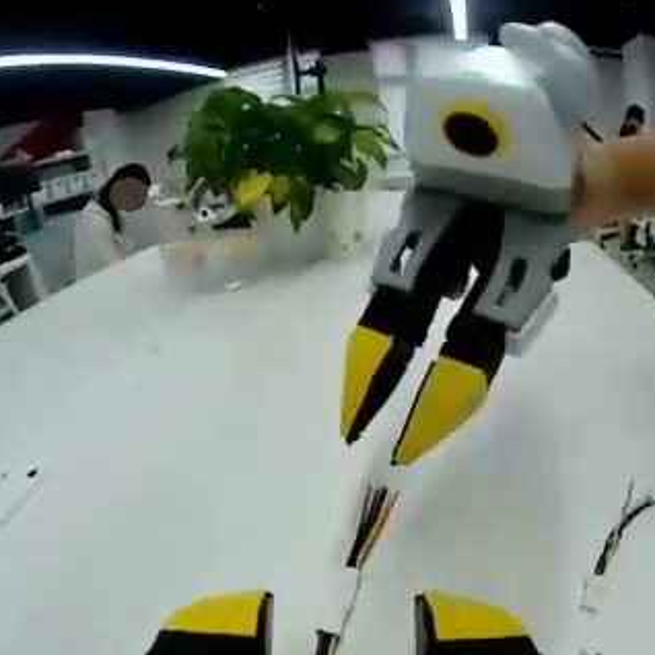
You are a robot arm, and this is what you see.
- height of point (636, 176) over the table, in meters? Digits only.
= 0.169
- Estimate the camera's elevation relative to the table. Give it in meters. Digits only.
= 0.175
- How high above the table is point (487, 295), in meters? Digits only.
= 0.114
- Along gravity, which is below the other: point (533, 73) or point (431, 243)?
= point (431, 243)
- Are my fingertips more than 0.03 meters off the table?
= yes
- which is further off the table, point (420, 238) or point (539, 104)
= point (539, 104)
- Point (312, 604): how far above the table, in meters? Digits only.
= 0.000
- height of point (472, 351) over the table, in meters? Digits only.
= 0.098
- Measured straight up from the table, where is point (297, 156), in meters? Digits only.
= 0.183
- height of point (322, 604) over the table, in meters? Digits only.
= 0.000
